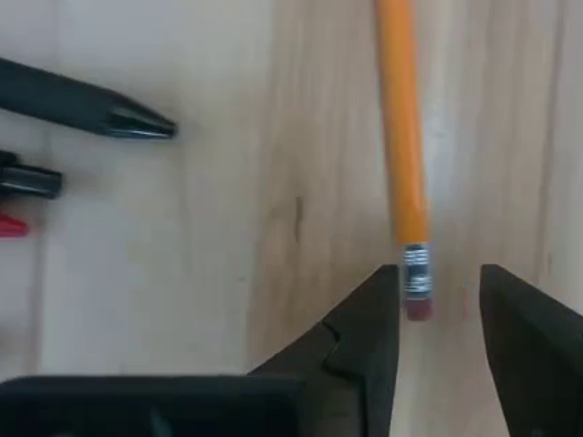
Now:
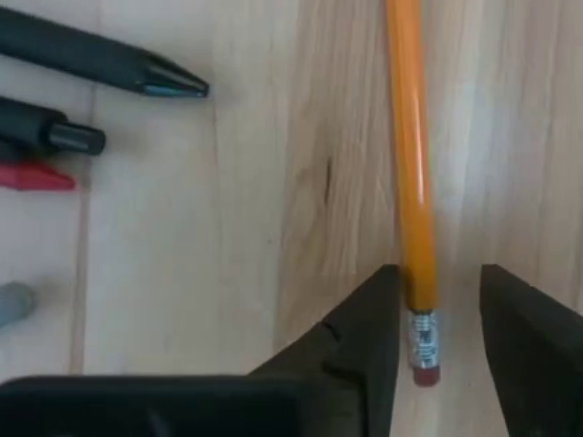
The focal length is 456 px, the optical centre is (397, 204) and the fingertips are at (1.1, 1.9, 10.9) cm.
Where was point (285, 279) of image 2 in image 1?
[257, 316]
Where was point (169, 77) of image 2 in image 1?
[134, 118]
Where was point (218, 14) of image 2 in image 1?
[185, 53]
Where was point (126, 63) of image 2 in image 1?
[88, 105]
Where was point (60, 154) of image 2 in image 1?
[11, 198]
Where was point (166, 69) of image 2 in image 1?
[132, 110]
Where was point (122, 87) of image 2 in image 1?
[82, 128]
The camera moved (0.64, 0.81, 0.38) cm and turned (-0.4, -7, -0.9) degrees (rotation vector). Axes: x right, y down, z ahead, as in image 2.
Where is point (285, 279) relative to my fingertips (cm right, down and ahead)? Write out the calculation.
Same point in image 1: (257, 316)
Lens distortion: small
With the camera's turn undone = (257, 316) rotated by (0.4, 7, 0.9) degrees = (315, 308)
Shift in x = 315 - 285 = 30 px
Pixels from centre = 315 - 397 = -82 px
Depth = (focal length * move right - pixels from centre * move ahead) / shift = (456 * 0.64 - (-82) * 0.38) / 30 = (291.84 - (-31.16)) / 30 = 323 / 30 = 10.8 cm
Right of the camera = (x - centre x) * depth / focal length = (285 - 397) * 10.8 / 456 = -2.7 cm
Down from the camera = (y - centre y) * depth / focal length = (279 - 204) * 10.8 / 456 = 1.8 cm
From the fingertips = (right, down, depth) - fingertips = (-2.7, 1.8, 10.8) - (1.1, 1.9, 10.9) = (-3.8, -0.1, -0.1) cm
Between the fingers? maybe
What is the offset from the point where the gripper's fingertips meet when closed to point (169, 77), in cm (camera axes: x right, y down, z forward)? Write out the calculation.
Same point in image 1: (134, 118)
Lens distortion: small
With the camera's turn undone = (134, 118) rotated by (0.4, 7, 0.9) degrees = (205, 116)
Shift in y = 116 - 77 = 39 px
Pixels from centre = 116 - 204 = -88 px
Depth = (focal length * move down - pixels from centre * move ahead) / shift = (456 * 0.81 - (-88) * 0.38) / 39 = (369.36 - (-33.44)) / 39 = 402.8 / 39 = 10.3 cm
Right of the camera = (x - centre x) * depth / focal length = (169 - 397) * 10.3 / 456 = -5.2 cm
Down from the camera = (y - centre y) * depth / focal length = (77 - 204) * 10.3 / 456 = -2.9 cm
From the fingertips = (right, down, depth) - fingertips = (-5.2, -2.9, 10.3) - (1.1, 1.9, 10.9) = (-6.3, -4.8, -0.6) cm
Between the fingers? no
